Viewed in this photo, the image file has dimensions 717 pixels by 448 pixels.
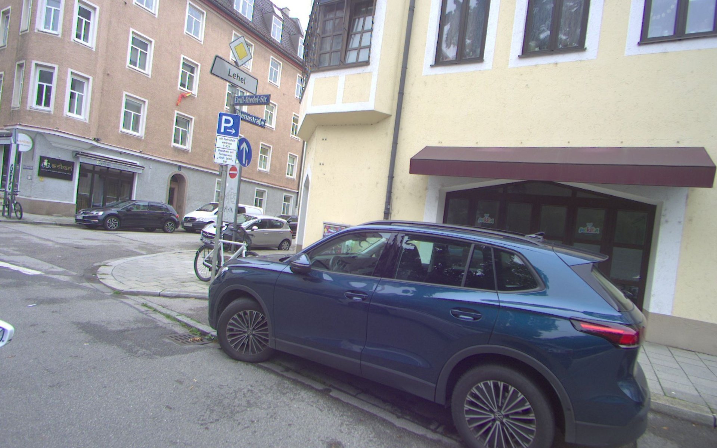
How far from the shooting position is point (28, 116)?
16975mm

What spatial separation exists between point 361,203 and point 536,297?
685 centimetres

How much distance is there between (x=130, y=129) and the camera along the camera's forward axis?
67.7 feet

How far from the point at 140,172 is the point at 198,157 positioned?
4.10 m

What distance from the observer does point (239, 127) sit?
710 cm

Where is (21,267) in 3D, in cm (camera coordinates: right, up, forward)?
(-649, -62, 706)

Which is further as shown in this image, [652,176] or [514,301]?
[652,176]

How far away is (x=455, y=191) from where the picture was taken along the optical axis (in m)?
8.52

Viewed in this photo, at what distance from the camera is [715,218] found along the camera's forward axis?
6012 mm

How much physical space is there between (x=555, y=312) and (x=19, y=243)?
1237cm

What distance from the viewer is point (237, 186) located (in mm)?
12203

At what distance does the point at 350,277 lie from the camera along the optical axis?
3.35m

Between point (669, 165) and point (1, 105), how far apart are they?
2738cm

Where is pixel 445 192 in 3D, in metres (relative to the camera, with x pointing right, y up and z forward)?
(1.97, 0.92, 8.53)

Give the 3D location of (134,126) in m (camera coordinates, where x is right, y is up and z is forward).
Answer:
(-13.09, 6.00, 21.35)

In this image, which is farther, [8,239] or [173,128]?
[173,128]

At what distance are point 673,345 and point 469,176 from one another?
14.6ft

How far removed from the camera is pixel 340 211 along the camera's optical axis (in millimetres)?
9593

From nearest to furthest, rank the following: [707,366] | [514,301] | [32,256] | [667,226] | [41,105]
[514,301]
[707,366]
[667,226]
[32,256]
[41,105]

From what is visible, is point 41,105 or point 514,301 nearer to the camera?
point 514,301

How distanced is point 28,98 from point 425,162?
19.6 metres

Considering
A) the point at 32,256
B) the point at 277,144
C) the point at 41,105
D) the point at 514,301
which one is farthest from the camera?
the point at 277,144

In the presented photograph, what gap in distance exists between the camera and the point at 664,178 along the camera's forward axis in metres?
5.73
